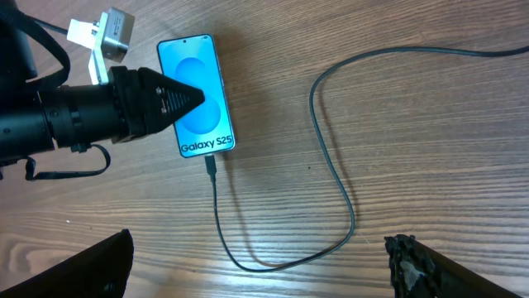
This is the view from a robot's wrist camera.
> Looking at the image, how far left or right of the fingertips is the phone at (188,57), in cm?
9.0cm to the left
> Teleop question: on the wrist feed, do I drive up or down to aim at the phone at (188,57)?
up
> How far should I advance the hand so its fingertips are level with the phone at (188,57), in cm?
about 26.2cm
